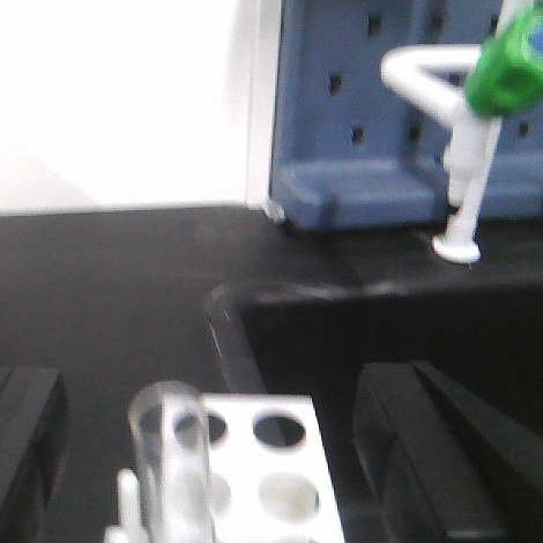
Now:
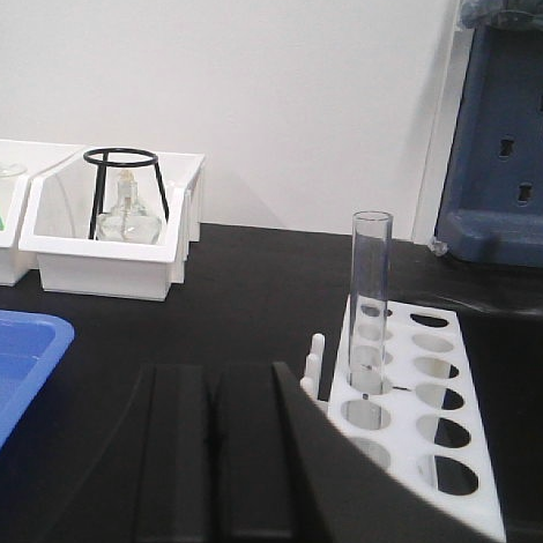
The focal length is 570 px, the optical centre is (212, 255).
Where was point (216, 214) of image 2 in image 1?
[4, 199]
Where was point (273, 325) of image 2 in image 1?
[82, 384]
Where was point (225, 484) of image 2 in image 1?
on the gripper
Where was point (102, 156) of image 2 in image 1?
out of view
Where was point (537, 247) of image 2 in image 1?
[378, 202]
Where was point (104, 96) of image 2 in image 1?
out of view
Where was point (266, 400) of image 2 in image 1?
on the gripper
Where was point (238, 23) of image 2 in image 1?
out of view
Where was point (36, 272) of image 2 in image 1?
out of view
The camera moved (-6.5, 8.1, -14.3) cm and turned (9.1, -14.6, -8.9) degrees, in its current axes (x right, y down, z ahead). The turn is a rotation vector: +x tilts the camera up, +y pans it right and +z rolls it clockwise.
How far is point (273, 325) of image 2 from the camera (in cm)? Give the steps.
In image 1: (82, 384)
Lens distortion: small
Corrected for the turn = (82, 384) rotated by (-9.1, 14.6, 8.9) degrees = (201, 467)
Parallax in y = 467 - 325 = 142 px
Pixels from centre = 467 - 255 = 212 px
Depth = (focal length · move down - pixels from centre · move ahead) / parallax = (570 · 8.1 - 212 · (-14.3)) / 142 = (4617 - (-3031.6)) / 142 = 7648.6 / 142 = 53.9 cm
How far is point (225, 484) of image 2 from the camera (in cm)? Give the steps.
In image 1: it moves with the camera, so can't triangulate
Depth ≈ 7.9 cm
